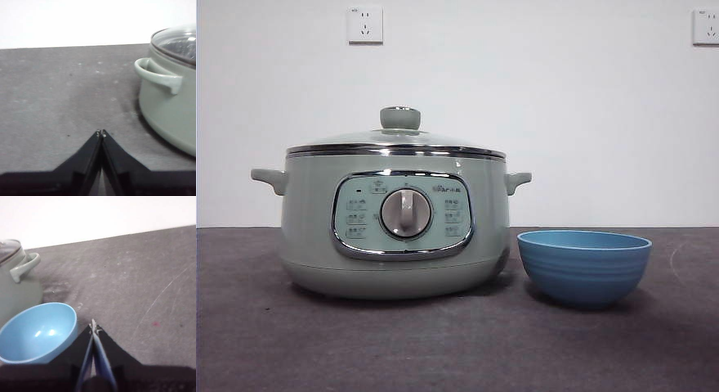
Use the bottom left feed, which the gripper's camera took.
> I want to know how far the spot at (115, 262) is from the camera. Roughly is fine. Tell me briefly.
55 centimeters from the camera.
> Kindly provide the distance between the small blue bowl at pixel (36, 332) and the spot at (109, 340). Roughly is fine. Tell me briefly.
It comes to 24 centimeters.
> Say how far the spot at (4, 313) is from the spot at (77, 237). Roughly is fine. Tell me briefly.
My estimate is 59 centimeters.
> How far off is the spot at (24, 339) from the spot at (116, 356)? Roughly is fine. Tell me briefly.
Straight line: 26 centimeters.
